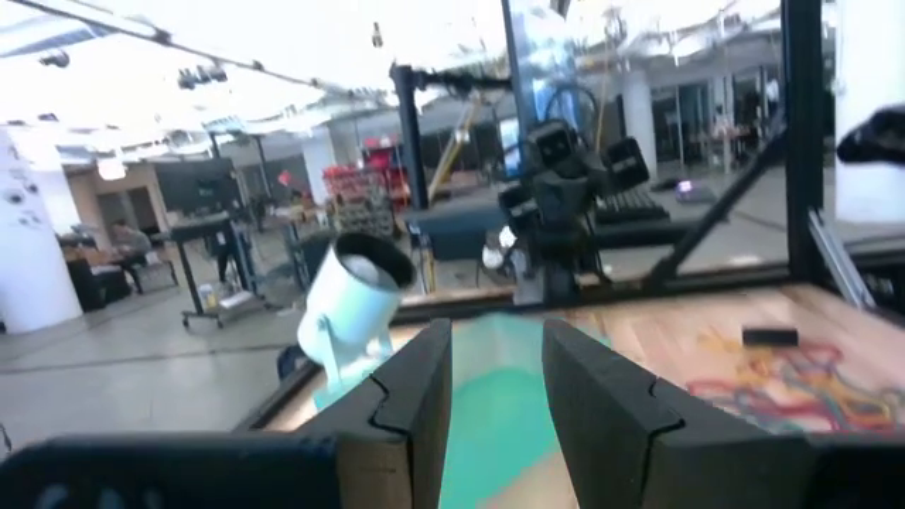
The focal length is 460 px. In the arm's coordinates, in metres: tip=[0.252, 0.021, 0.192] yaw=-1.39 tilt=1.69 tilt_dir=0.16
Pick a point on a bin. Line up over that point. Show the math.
Bin: at (494, 403)
Going straight down, the gripper lands: below the picture
Error right in the picture ≈ -0.005 m
Error up in the picture ≈ 0.259 m
Picture right, in the arm's axes = (cos(yaw), sin(yaw)) = (cos(-1.39), sin(-1.39)) = (0.180, -0.984)
Picture up, in the arm's axes = (-sin(yaw), cos(yaw)) = (0.984, 0.180)
Move = error right × picture right + error up × picture up = -0.005 × (0.180, -0.984) + 0.259 × (0.984, 0.180) = (0.254, 0.052) m
Target = tip + move = (0.252, 0.021) + (0.254, 0.052) = (0.506, 0.073) m
Length of the move = √(0.254² + 0.052²) = 0.259 m
Lined up already (within 0.02 m)? 0.259 ≥ 0.02, so no
